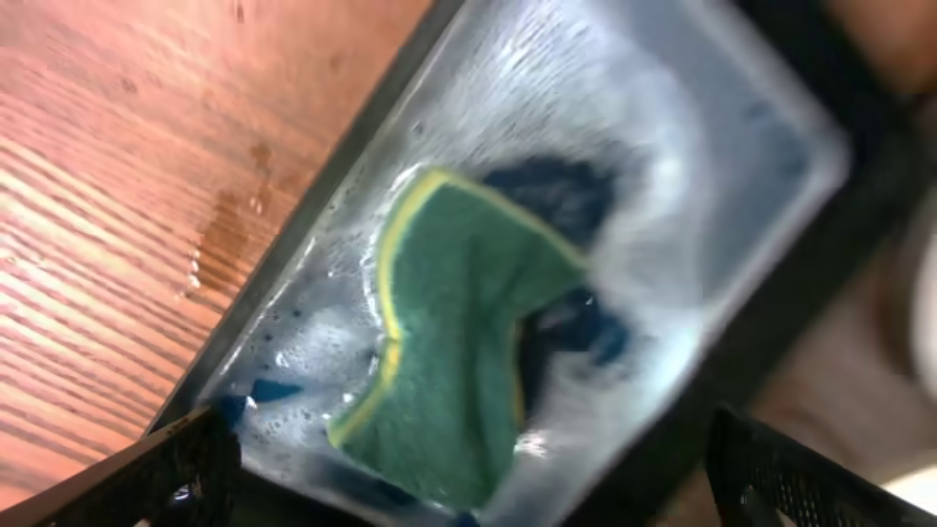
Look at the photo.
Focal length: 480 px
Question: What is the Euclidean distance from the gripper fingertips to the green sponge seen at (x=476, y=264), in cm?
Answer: approx. 7.1 cm

